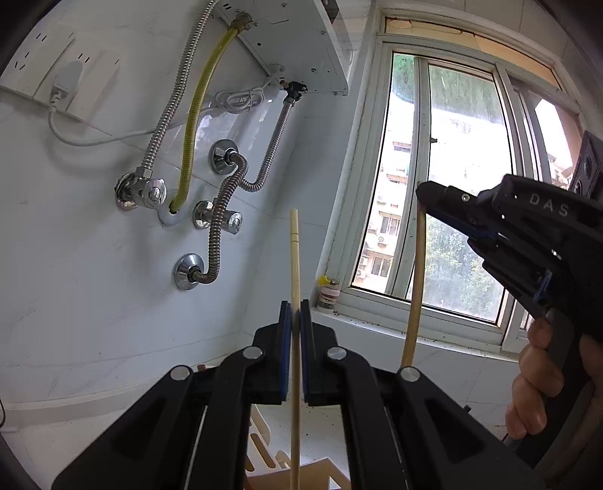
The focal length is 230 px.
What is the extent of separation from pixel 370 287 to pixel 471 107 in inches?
28.19

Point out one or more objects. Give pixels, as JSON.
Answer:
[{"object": "thicker wooden handle", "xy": [414, 286]}, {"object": "thin pale chopstick", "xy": [295, 259]}, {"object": "cream slotted utensil holder", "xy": [270, 461]}]

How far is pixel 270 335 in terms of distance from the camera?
9.3 centimetres

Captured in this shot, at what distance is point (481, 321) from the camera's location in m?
0.423

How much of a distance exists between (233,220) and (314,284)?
252mm

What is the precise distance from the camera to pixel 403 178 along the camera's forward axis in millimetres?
560

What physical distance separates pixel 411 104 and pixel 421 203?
67.8 cm

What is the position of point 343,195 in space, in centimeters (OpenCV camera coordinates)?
(11.2, -14.3, 55.4)

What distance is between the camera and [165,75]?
202 mm

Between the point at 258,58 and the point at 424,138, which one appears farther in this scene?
the point at 424,138

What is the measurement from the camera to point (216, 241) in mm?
296

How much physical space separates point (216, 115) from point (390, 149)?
0.480m

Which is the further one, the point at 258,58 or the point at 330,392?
the point at 258,58

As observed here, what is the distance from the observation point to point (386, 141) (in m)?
0.581

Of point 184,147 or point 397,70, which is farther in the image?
point 397,70

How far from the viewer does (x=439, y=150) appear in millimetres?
541

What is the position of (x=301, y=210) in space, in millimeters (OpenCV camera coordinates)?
(8, -99, 536)

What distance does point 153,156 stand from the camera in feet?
0.721
